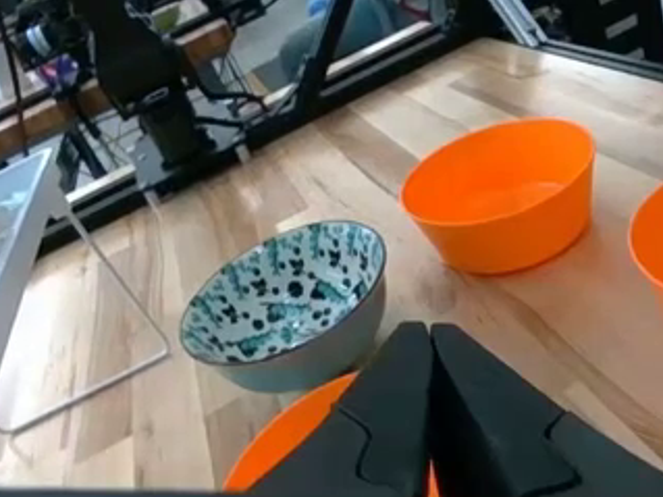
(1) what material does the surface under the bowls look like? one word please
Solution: wood
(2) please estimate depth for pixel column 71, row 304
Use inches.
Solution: 23.9 inches
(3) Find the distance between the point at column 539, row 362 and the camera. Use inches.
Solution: 12.7 inches
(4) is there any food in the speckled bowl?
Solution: no, it's empty
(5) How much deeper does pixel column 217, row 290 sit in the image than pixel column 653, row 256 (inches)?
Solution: 3.9 inches
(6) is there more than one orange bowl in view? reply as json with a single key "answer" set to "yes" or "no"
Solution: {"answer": "yes"}
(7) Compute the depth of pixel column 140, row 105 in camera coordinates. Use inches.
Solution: 27.8 inches
